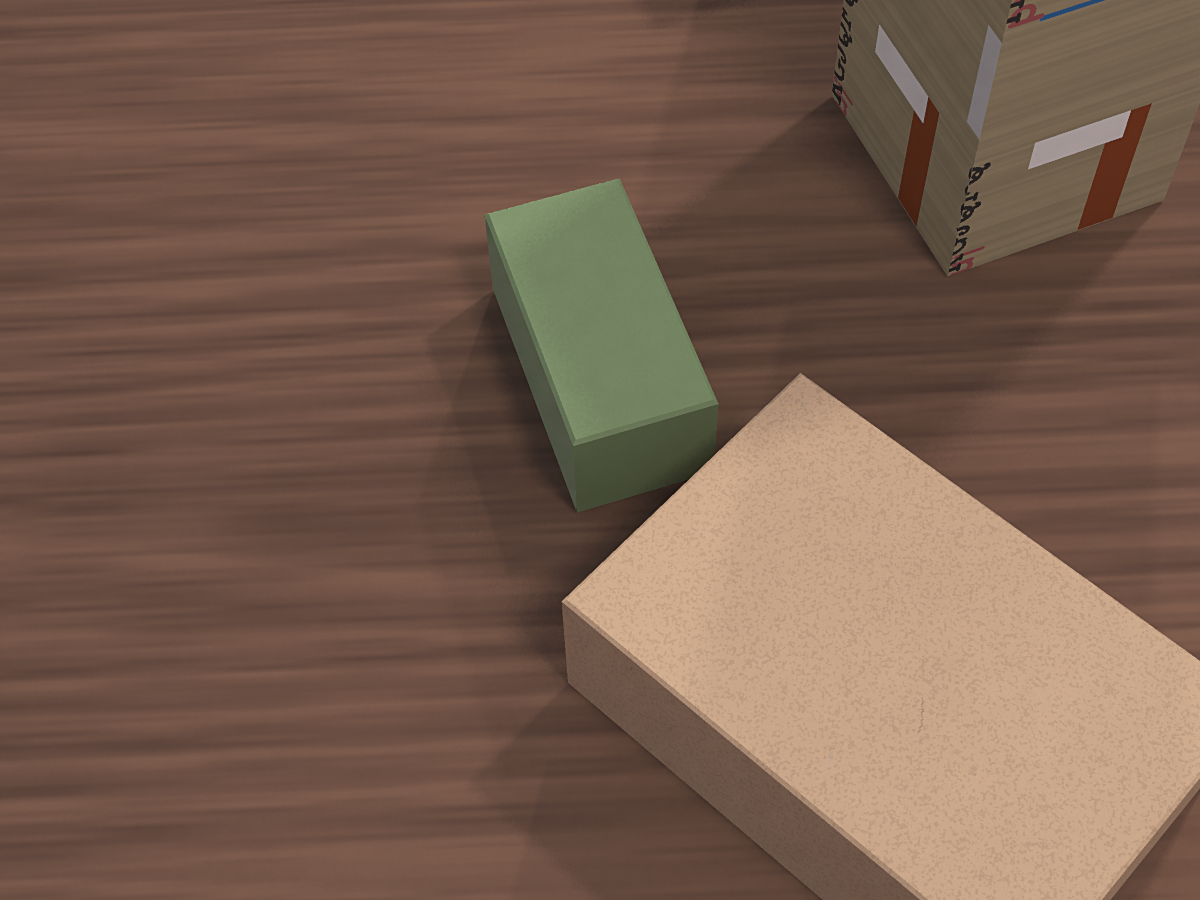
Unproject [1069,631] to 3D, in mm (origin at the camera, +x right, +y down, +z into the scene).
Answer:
(99, 38, 390)

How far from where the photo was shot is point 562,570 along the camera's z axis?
449 mm

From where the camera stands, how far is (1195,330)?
1.583 feet

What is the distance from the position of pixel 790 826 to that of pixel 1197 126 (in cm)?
25.0

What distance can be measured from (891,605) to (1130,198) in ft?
0.539

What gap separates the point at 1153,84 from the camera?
456 mm

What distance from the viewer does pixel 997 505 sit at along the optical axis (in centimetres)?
45.6

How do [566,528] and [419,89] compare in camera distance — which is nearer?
[566,528]

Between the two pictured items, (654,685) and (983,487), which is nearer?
(654,685)

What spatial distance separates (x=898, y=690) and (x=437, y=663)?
0.371ft

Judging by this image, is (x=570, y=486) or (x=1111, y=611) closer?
(x=1111, y=611)

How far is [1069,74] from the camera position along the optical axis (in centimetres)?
43.9

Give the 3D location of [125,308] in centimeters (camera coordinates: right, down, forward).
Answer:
(-12.6, -3.8, 49.3)

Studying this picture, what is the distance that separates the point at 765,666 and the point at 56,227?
24.4 cm

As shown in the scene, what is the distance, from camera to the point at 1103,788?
372 mm

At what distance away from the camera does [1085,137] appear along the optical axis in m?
0.463

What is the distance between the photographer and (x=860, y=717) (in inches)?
14.99
